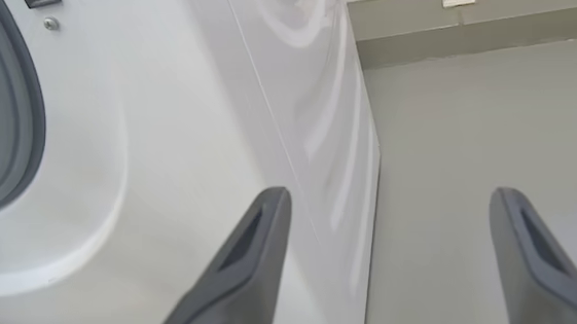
i need the depth for pixel column 573, row 38 84.1 cm
I'd like the distance from the camera to pixel column 37, row 34. 32.0 cm
Pixel column 471, row 62 vs pixel column 48, row 23: is the first one farther from the camera? (Y/N) Y
Given 30 cm, is pixel column 326, row 209 nearer the camera than that? (Y/N) N
